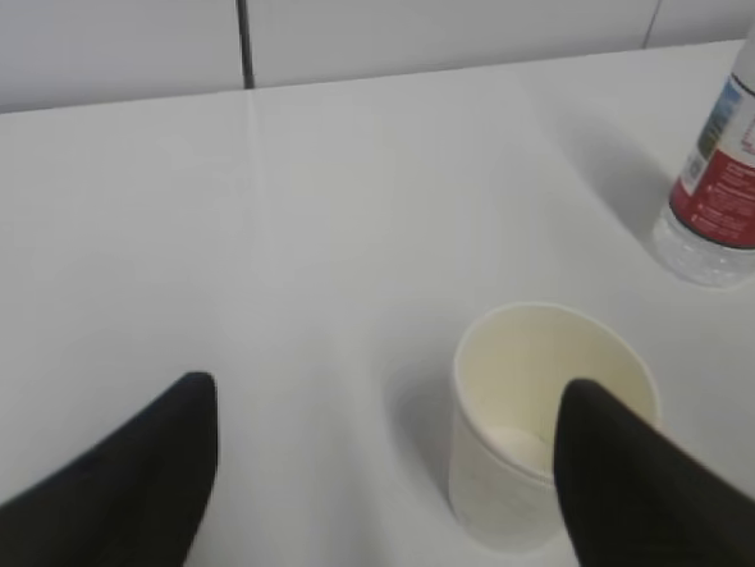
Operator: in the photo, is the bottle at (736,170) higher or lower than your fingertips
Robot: higher
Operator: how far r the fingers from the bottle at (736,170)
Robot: 269 millimetres
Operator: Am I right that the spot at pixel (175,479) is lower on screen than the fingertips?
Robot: yes
